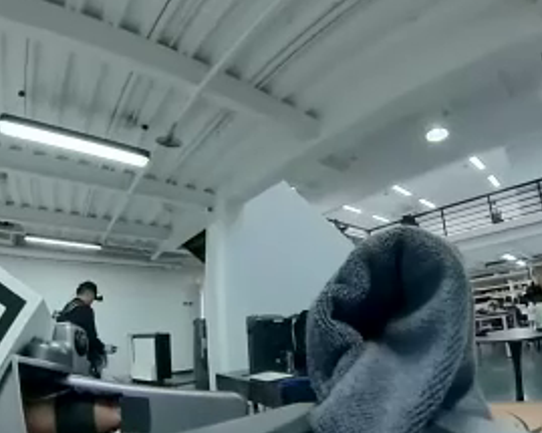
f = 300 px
| range to the spot at <399, 101> | 1.96 meters. |
| the spot at <150, 49> or the spot at <212, 172> farther away | The spot at <212, 172>. |
| the spot at <317, 103> depth value | 2.43 meters. |
| the spot at <317, 109> distance from viewpoint | 2.50 meters. |
| the spot at <317, 103> ↔ the spot at <150, 49> distance | 1.27 meters. |
